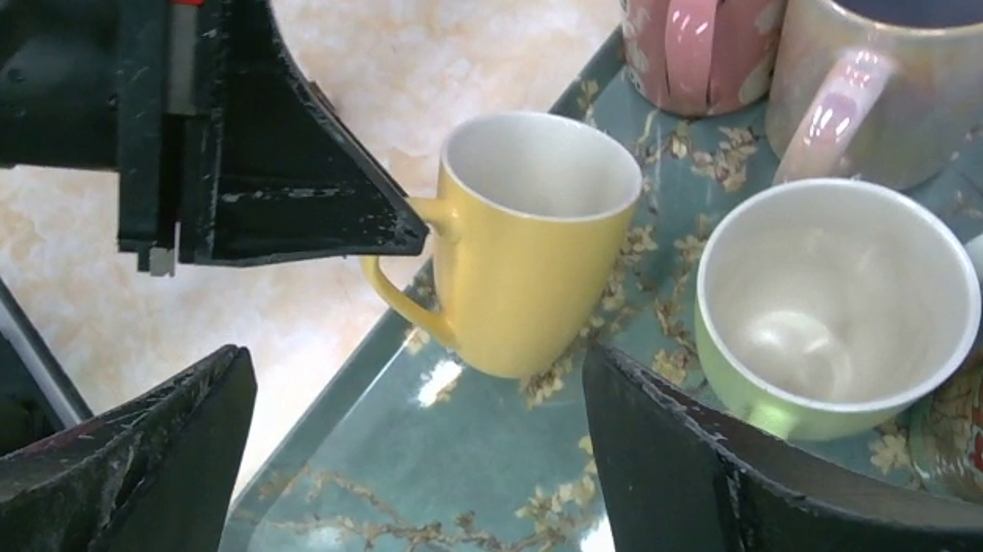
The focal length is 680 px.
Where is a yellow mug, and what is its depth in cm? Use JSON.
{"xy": [526, 236], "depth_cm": 24.7}
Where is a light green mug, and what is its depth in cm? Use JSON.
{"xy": [835, 282], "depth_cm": 27.8}
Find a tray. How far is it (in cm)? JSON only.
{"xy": [419, 519], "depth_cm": 33.1}
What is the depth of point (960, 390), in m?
0.227
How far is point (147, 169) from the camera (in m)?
0.180
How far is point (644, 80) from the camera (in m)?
0.365
